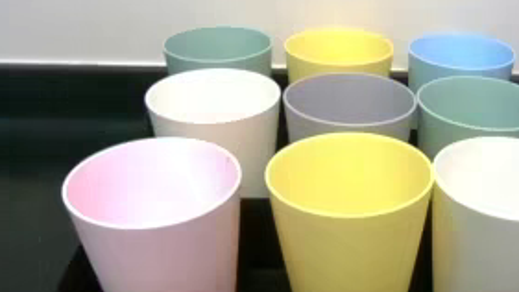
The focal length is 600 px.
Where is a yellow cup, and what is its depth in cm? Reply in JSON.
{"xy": [350, 180], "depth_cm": 30.7}
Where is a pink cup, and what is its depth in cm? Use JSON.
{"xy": [148, 193], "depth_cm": 29.6}
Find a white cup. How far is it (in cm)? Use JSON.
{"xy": [518, 189], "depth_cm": 30.9}
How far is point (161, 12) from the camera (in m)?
0.478
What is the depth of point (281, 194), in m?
0.281
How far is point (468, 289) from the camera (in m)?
0.281
